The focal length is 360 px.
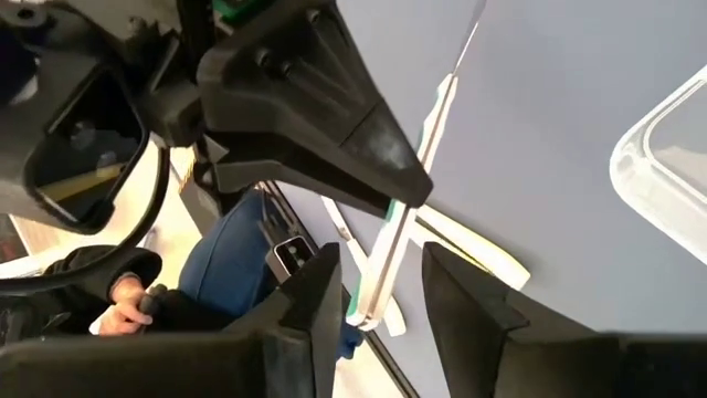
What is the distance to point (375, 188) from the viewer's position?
122 millimetres

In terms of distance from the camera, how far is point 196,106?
0.12 m

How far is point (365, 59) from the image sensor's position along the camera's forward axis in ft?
1.08

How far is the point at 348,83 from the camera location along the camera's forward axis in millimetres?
117

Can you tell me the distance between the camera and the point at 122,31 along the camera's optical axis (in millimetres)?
105

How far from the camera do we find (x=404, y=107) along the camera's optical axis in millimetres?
317

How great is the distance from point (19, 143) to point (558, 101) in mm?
276

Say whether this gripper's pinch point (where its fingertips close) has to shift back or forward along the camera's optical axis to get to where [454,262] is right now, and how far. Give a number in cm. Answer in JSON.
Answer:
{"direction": "back", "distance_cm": 2.3}

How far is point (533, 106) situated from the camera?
0.829ft

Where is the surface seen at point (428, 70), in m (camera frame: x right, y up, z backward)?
(0.062, 0.105, -0.295)

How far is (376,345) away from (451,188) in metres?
0.22

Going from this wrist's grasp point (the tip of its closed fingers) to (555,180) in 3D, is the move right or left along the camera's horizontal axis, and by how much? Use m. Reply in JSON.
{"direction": "right", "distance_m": 0.134}

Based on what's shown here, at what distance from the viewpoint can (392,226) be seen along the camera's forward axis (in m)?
0.12

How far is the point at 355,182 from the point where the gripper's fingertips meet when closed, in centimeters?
3.7

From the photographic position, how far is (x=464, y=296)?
0.251ft

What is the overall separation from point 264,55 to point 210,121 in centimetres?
2.8

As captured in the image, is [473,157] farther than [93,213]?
Yes

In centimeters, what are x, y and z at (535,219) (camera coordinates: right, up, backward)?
(13.8, -1.6, -27.2)

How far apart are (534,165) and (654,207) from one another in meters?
0.07

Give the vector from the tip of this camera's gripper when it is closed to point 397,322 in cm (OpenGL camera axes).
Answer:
(3.6, -11.2, -27.0)

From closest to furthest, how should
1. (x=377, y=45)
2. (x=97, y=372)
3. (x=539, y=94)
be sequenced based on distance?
(x=97, y=372), (x=539, y=94), (x=377, y=45)

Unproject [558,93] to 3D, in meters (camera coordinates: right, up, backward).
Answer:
(0.138, 0.070, -0.241)

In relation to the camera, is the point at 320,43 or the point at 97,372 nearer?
the point at 97,372

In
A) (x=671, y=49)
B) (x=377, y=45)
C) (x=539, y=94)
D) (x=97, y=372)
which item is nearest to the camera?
(x=97, y=372)

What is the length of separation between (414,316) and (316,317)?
0.34 metres

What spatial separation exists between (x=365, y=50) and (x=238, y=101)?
0.815 ft

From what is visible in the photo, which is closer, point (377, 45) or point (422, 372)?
point (377, 45)
